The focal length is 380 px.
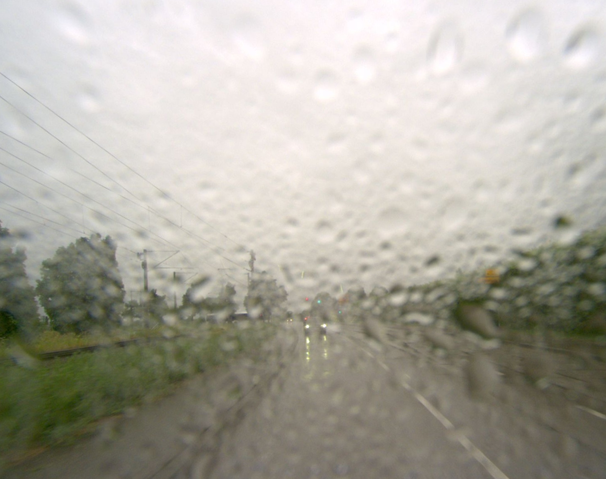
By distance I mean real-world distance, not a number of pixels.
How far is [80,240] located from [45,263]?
3.20 metres

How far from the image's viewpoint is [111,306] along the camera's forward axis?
3426cm

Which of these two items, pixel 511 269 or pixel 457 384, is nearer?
pixel 457 384

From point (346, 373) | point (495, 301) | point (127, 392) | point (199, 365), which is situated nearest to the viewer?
point (127, 392)

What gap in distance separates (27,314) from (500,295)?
28.2 m

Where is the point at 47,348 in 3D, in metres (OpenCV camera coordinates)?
(-12.47, 5.50, 19.34)

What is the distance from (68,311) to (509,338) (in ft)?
108

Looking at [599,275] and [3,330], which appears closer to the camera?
[599,275]

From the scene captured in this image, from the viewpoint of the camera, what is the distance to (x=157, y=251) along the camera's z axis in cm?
3418

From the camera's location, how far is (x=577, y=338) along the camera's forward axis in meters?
13.3

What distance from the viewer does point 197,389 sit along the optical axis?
792cm

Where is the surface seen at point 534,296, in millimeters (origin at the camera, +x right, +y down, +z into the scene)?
(11095, 2685, 17004)

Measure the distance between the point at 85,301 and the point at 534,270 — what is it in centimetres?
3337

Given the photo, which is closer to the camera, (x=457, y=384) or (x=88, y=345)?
(x=457, y=384)

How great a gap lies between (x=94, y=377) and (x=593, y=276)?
1497cm

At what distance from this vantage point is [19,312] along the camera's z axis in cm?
2371

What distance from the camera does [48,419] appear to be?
4.73 metres

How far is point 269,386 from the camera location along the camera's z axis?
838 cm

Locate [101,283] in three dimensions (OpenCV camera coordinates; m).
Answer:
(-16.94, 4.05, 34.20)

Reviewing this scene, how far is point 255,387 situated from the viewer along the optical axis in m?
8.01

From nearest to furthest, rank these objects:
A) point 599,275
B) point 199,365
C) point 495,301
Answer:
1. point 199,365
2. point 599,275
3. point 495,301

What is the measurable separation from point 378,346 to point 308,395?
1153 cm

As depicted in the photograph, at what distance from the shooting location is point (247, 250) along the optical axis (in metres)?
31.1
